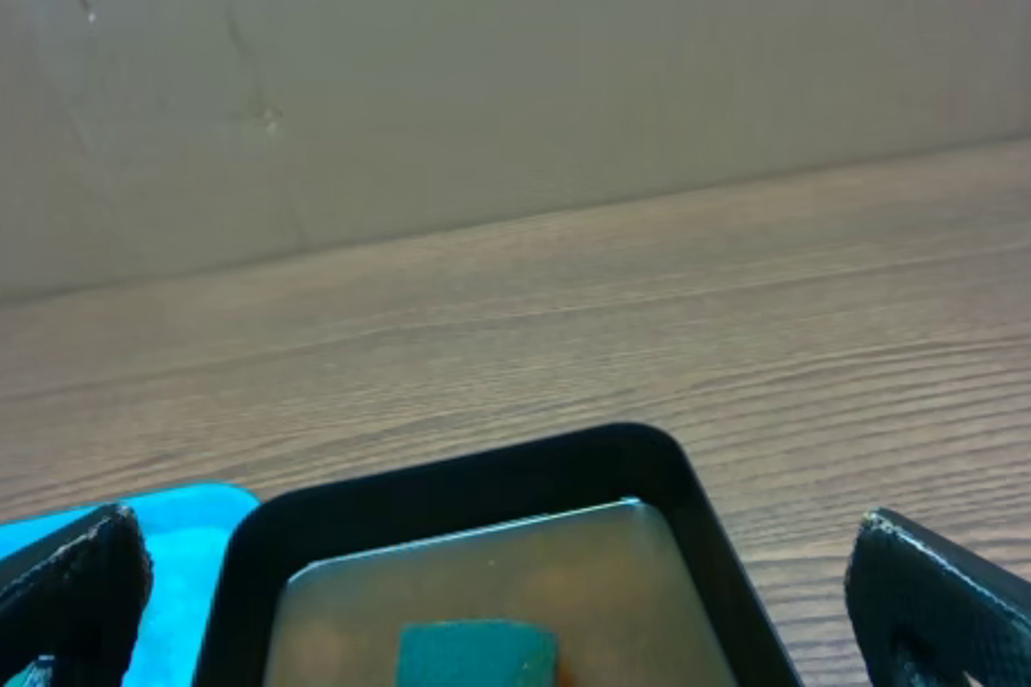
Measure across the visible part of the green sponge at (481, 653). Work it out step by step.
Physical span ≈ 5.2 cm
Edge pixels: (401, 653), (557, 653)
Span in pixels = 557 - 401 = 156 px
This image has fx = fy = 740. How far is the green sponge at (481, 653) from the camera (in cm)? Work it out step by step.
Depth = focal length * physical span / span in pixels = 740 * 5.2 / 156 = 24.7 cm
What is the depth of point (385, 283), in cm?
57.0
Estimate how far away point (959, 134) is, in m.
0.61
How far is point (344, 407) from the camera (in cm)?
43.5
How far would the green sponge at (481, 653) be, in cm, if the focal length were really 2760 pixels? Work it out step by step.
Depth = focal length * physical span / span in pixels = 2760 * 5.2 / 156 = 92.0 cm
